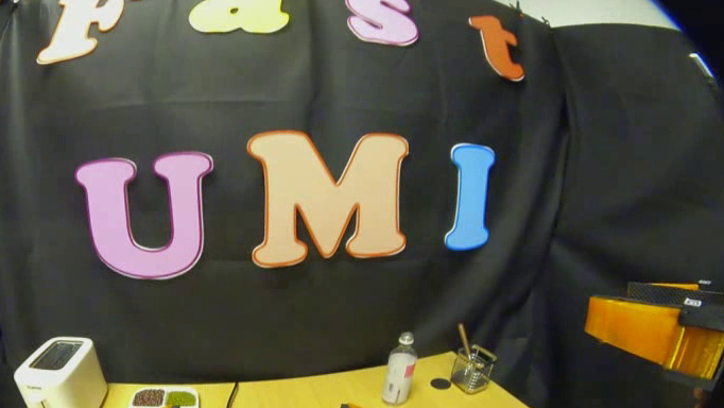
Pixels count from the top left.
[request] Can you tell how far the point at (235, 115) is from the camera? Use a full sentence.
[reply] The depth of the point at (235, 115) is 664 millimeters.
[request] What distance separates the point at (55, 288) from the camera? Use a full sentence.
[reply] The range from the camera to the point at (55, 288) is 526 millimeters.
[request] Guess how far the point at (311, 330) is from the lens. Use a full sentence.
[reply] From where the picture was taken, the point at (311, 330) is about 732 millimeters away.
